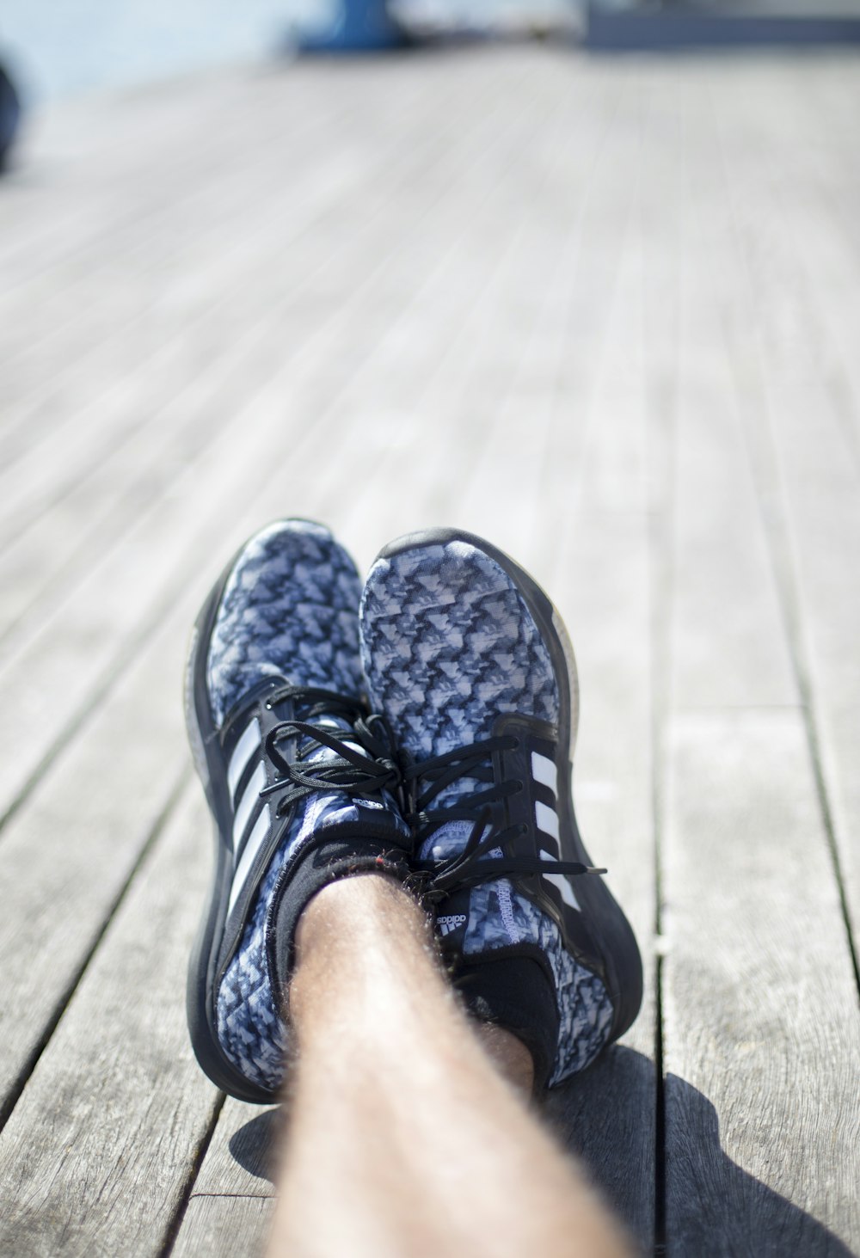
If you measured straight from the pair of sneakers at (397, 791) to the black rubber sole at (223, 859) with a ruler, what would you get?
A. 2.1 centimetres
B. 4.3 centimetres
C. 8.7 centimetres
Answer: C.
quick q: the black adidas sneaker at (277, 782) farther from cam than the surface at (171, 627)?
A. Yes
B. No
Answer: B.
So how far away from us is the black rubber sole at (223, 859) in this picture?
A. 369.7 centimetres
B. 79.7 centimetres
C. 171.6 centimetres
Answer: B.
Range to the surface at (56, 844)?
A. 180.6 centimetres
B. 91.1 centimetres
C. 357.9 centimetres
D. 46.0 centimetres
Answer: B.
Can you measure the black adidas sneaker at (277, 782) to the surface at (536, 988)?
A. 8.0 centimetres
B. 4.1 centimetres
C. 15.4 centimetres
D. 29.8 centimetres
Answer: C.
